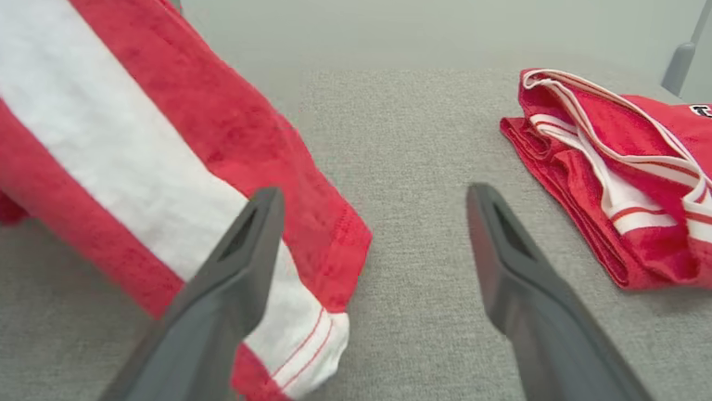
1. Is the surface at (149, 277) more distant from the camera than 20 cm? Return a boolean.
false
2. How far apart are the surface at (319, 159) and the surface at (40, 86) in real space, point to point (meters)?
It's about 0.173 m.
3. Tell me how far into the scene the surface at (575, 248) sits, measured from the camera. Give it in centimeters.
I'd say 24.4 cm.
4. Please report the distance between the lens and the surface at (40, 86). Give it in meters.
The surface at (40, 86) sits about 0.139 m away.
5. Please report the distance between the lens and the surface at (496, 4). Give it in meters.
About 0.773 m from the camera.
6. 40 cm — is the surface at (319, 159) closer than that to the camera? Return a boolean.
true
